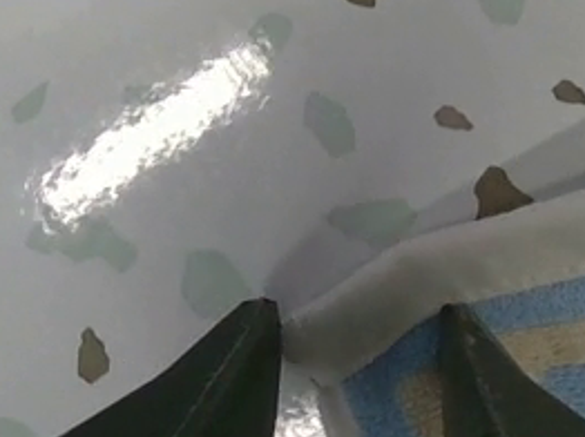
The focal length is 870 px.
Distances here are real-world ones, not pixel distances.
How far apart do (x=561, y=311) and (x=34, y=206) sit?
0.093 metres

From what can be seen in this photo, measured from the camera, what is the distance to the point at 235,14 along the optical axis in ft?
0.464

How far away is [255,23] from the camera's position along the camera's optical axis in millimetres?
141

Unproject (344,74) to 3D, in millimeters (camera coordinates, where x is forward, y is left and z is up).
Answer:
(141, -9, 24)

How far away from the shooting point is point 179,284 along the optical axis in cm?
15.6

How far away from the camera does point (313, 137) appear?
14.5 cm

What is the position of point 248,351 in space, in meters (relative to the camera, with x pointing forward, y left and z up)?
(0.118, 0.005, -0.017)

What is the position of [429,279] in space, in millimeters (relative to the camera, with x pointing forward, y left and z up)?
(149, -24, -10)

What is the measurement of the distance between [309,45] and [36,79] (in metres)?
0.046

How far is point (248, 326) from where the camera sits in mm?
130

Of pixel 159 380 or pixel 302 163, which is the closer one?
pixel 159 380

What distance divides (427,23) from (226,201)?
0.149 feet

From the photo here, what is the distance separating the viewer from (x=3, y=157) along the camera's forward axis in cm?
15.5

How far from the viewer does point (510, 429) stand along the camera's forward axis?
8.8cm

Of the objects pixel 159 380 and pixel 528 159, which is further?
pixel 528 159

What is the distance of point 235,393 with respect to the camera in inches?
4.13

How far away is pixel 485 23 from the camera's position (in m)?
0.135

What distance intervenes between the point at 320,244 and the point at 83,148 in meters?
0.043

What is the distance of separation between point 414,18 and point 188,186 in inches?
1.86
